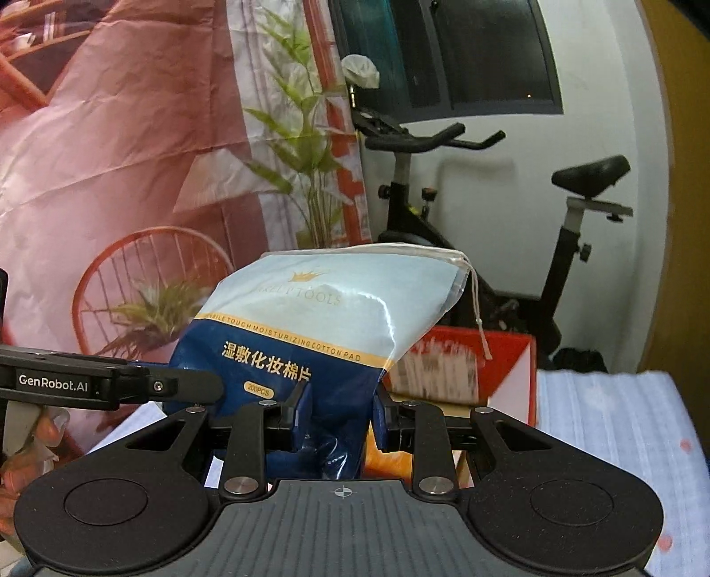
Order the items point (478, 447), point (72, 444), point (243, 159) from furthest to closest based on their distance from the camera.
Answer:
point (243, 159) → point (72, 444) → point (478, 447)

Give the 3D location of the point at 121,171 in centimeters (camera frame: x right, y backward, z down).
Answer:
(-43.5, -51.6, -27.9)

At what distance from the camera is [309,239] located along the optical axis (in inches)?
36.16

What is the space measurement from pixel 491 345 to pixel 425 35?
1.459 metres

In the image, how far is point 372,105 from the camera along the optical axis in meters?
1.387

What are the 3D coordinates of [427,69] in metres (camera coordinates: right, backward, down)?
(0.393, -1.147, -1.071)

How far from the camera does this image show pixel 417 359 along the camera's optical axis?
1.457 ft

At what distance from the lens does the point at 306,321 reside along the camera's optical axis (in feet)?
0.480

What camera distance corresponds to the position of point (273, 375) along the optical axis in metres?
0.149

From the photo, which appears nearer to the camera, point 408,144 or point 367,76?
point 408,144

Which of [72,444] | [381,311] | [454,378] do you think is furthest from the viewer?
[72,444]

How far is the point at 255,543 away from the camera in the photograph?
0.140 ft

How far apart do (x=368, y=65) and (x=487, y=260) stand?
3.389ft

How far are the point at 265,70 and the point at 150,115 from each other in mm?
336

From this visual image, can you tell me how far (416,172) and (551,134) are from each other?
0.595 metres

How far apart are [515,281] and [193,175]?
1153 millimetres

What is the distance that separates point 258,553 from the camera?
4.1 centimetres

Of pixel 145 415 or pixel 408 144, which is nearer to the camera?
pixel 145 415

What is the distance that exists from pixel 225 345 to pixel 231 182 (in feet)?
2.163

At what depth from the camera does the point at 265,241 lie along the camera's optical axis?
0.818m

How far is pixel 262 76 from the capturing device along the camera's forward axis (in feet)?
2.246

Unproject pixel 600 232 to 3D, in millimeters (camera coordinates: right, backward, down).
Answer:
(908, -865, -271)

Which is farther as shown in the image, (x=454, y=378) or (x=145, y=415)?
(x=145, y=415)
